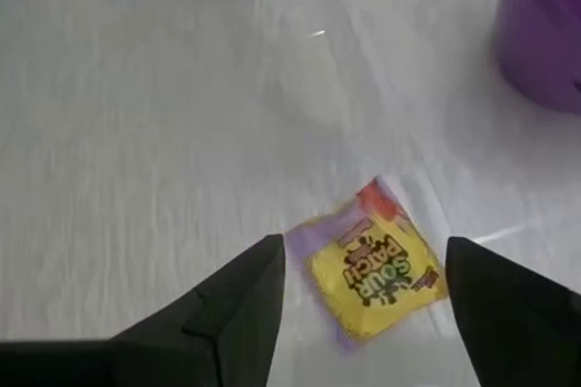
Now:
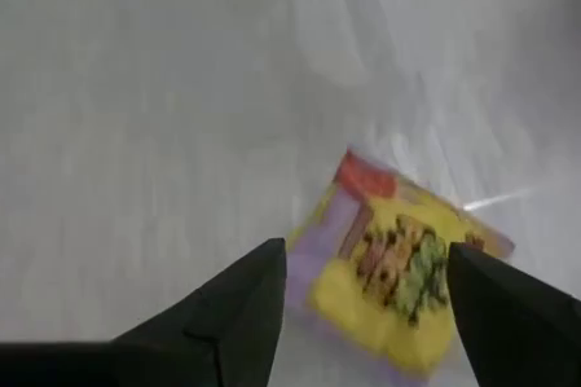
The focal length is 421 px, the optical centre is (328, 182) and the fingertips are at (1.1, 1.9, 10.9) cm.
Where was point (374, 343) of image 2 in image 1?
[360, 329]
